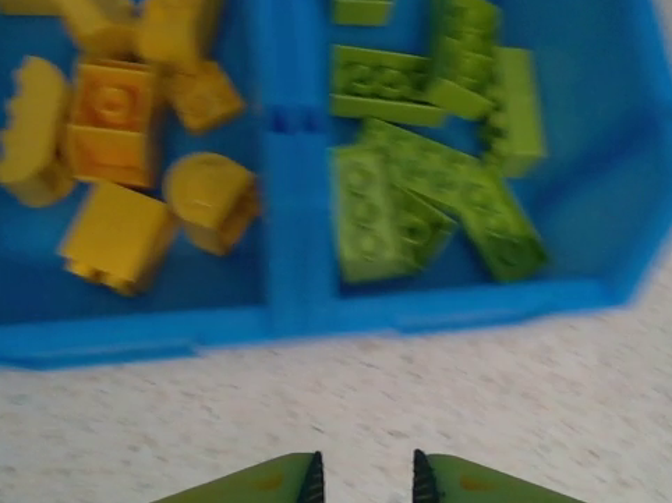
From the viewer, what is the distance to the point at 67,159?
0.259 meters

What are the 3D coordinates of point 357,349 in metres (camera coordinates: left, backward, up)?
(-0.011, -0.276, -0.050)

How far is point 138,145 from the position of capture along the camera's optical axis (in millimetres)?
249

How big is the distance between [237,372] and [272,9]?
0.163 metres

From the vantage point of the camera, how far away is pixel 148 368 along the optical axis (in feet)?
0.859

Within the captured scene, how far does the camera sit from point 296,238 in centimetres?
18.4

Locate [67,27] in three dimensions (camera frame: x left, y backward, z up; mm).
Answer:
(143, -302, 120)

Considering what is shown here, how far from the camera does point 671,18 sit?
369mm

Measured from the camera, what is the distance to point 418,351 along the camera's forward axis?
0.917 ft

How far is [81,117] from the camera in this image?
0.248 metres

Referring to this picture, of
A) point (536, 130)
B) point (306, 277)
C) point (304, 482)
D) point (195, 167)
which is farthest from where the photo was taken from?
point (536, 130)

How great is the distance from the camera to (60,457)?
9.67 inches

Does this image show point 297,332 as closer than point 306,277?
No

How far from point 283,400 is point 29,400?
0.116m

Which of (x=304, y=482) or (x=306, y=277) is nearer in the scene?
(x=304, y=482)

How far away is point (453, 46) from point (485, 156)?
2.37 inches

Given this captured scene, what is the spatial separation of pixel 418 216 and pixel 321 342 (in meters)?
0.081

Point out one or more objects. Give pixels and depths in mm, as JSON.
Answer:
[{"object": "tray", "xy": [127, 346], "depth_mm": 212}]
